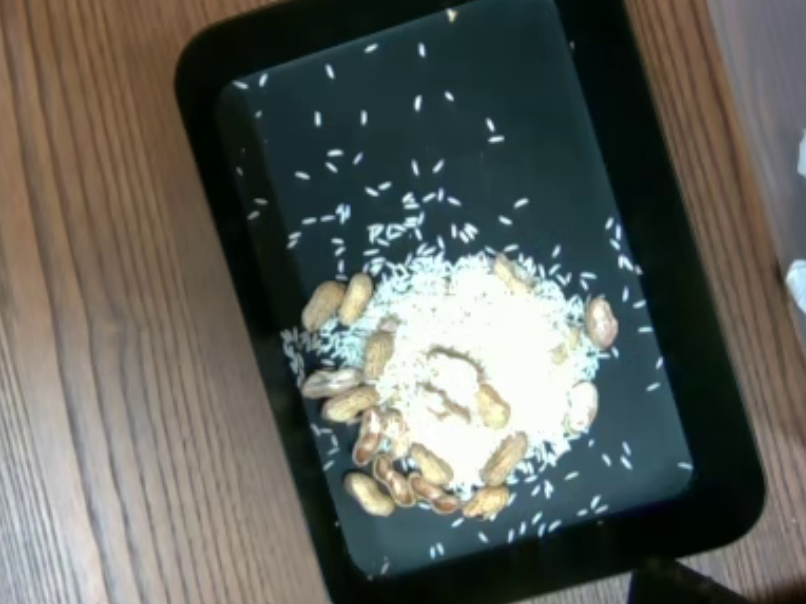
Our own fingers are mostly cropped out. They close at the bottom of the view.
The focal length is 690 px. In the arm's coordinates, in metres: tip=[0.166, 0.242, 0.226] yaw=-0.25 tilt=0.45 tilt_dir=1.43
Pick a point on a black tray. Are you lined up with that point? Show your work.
Black tray: at (534, 58)
Going straight down, the gripper lands at: (325, 408)
Offset right in the picture ≈ 0.095 m
Offset up in the picture ≈ 0.164 m
Picture right, in the arm's axes = (cos(yaw), sin(yaw)) = (cos(-0.25), sin(-0.25)) = (0.969, -0.247)
Picture up, in the arm's axes = (-sin(yaw), cos(yaw)) = (0.247, 0.969)
Move = offset right · picture right + offset up · picture up = 0.095 · (0.969, -0.247) + 0.164 · (0.247, 0.969) = (0.133, 0.135) m
Target = tip + move = (0.166, 0.242) + (0.133, 0.135) = (0.299, 0.377) m
Distance to move = √(0.133² + 0.135²) = 0.190 m
Lined up (within 0.02 m)? 0.190 ≥ 0.02, so no
